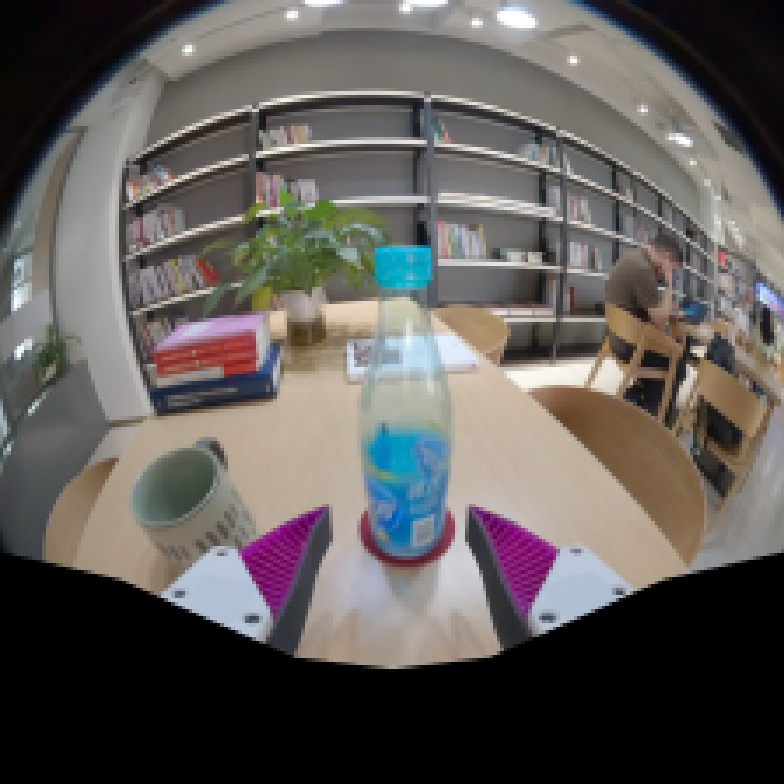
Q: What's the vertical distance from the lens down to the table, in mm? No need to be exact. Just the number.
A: 236
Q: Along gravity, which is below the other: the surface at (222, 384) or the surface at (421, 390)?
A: surface at (222, 384)
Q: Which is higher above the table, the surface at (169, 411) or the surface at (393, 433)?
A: surface at (393, 433)
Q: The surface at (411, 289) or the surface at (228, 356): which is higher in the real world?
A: surface at (411, 289)
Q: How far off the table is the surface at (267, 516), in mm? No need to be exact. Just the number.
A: 0
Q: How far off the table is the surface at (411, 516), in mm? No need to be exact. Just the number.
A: 65
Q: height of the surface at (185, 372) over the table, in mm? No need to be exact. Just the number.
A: 69
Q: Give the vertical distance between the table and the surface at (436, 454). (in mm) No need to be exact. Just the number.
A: 115
